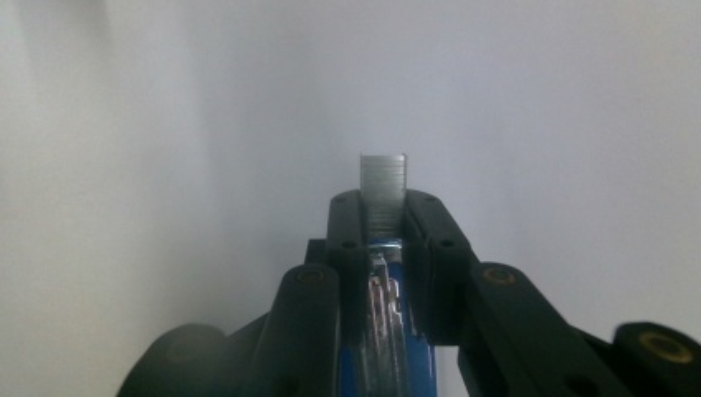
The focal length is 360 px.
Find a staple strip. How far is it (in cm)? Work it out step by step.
Pixel: (382, 189)
Opposite edges: (383, 156), (383, 237)
Size in the image = 237 - 156 = 81 px
Real size: about 2.3 cm
Distance from the camera = focal length * real size / size in the image = 360 * 2.3 / 81 = 10.2 cm
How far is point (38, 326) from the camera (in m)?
0.195
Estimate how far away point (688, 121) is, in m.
0.186
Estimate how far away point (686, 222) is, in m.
0.186
